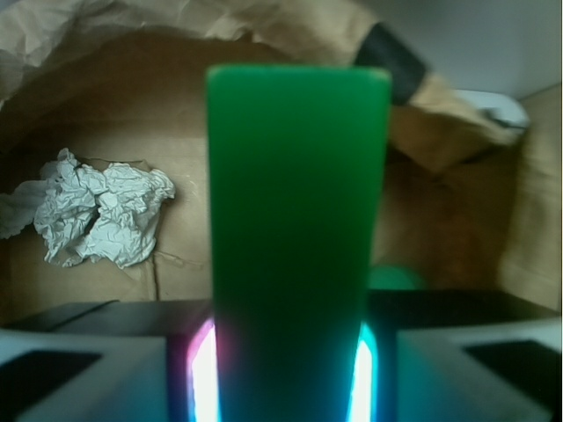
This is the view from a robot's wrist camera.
Question: Okay, point (101, 202) versus point (177, 238): which one's closer to the camera? Tell me briefly.
Answer: Point (101, 202) is the nearer one.

Question: Find the depth of point (13, 255). Tell me briefly.
Answer: It's roughly 6.1 inches from the lens.

Question: From this vantage point, how far off is point (176, 159)? Tell me briefly.
Answer: Looks like 6.6 inches.

Question: What is the distance between the camera and point (417, 189)? Tell me briefly.
Answer: The camera is 6.8 inches from point (417, 189).

Question: So how far away from us is point (86, 122) in this picture? Tell me briefly.
Answer: About 6.1 inches.

Question: Using depth, how far is point (86, 122) from point (101, 202)? Tell me briefly.
Answer: Somewhere around 1.9 inches.

